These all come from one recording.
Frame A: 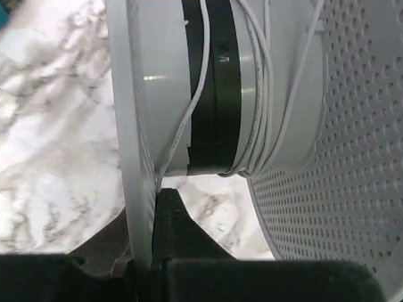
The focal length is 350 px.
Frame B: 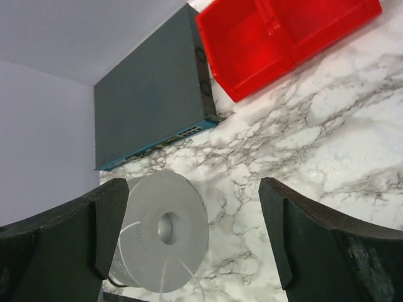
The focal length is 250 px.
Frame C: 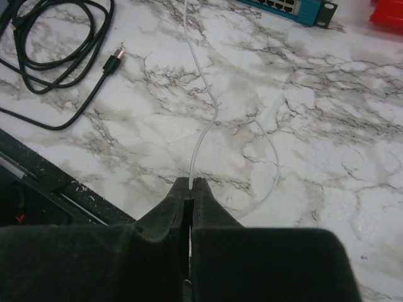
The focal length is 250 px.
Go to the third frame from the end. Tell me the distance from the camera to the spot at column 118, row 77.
0.065 m
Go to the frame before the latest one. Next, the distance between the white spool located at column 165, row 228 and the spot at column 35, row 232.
0.394 m
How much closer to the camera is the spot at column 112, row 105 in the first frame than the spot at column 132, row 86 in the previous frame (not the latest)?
0.341 m
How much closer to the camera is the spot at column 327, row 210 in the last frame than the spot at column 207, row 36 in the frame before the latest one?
0.154 m
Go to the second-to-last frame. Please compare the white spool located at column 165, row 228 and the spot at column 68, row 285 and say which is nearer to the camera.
The spot at column 68, row 285
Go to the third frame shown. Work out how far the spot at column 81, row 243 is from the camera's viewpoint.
0.032 m
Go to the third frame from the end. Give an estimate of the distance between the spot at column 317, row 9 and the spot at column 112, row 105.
0.233 m
